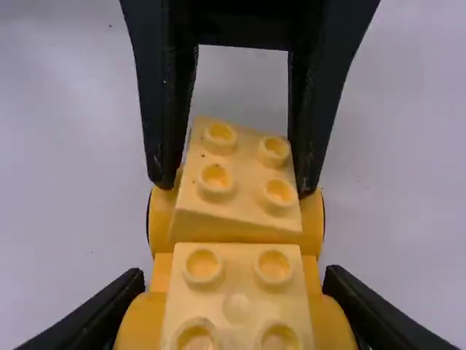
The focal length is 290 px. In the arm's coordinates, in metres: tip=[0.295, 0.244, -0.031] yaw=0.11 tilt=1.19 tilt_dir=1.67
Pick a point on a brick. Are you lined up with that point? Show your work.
Brick: pixel (240, 176)
Spot straight below the gripper: (235, 283)
Gap right in the image ≈ 0.001 m
Gap up in the image ≈ 0.015 m
Image right, in the arm's axes = (cos(yaw), sin(yaw)) = (cos(0.11), sin(0.11)) = (0.994, 0.110)
Image up, in the arm's axes = (-sin(yaw), cos(yaw)) = (-0.110, 0.994)
Move = gap right * image right + gap up * image up = 0.001 * (0.994, 0.110) + 0.015 * (-0.110, 0.994) = (-0.001, 0.015) m
New position = tip + move = (0.295, 0.244) + (-0.001, 0.015) = (0.294, 0.259) m
Length of the move = sqrt((-0.001)^2 + 0.015^2) = 0.015 m
Lined up (within 0.02 m)? 0.015 < 0.02, so yes
